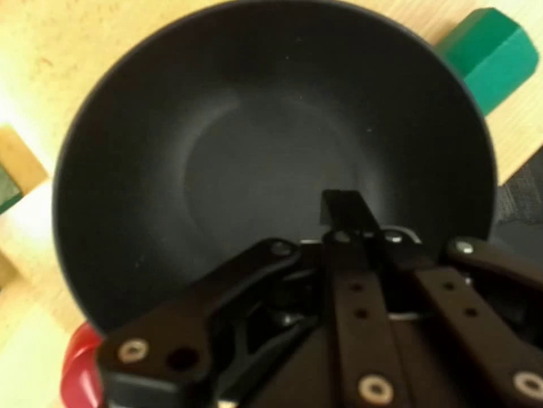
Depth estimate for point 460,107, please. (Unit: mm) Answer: Point 460,107 lies at roughly 158 mm from the camera.
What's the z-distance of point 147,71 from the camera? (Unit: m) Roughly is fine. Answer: The range from the camera to point 147,71 is 0.15 m.
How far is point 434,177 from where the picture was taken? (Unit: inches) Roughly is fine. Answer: From the lens, point 434,177 is about 7 in away.
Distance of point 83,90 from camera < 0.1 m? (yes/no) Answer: No.
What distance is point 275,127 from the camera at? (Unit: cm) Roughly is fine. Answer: In camera coordinates, point 275,127 has a depth of 21 cm.
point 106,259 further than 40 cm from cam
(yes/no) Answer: No.
